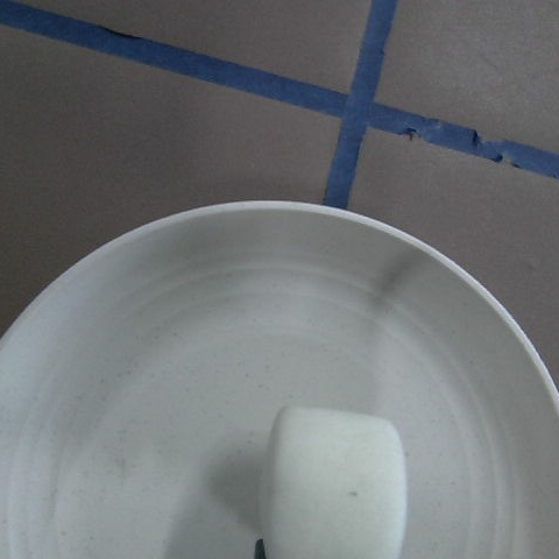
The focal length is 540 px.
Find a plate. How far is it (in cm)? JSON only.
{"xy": [85, 384], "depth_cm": 18.3}
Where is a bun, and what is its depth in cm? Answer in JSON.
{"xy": [335, 479], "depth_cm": 13.1}
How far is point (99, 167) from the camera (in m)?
0.200
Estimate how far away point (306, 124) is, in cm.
20.8
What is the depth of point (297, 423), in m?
0.141
